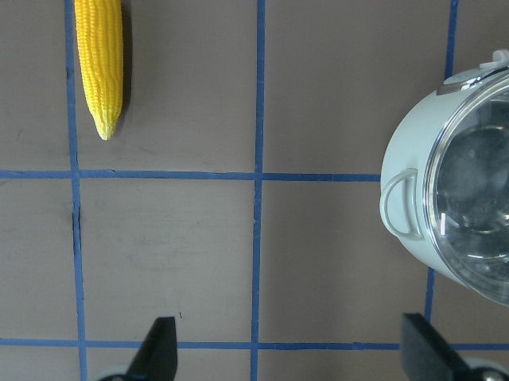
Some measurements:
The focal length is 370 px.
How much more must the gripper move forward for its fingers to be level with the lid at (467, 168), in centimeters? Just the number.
29.4
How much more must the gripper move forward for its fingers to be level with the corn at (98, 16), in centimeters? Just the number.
28.4
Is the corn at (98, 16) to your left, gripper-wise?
Yes
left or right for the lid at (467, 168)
right
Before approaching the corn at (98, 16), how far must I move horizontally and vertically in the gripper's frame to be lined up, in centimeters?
left: 19.4 / up: 23.0
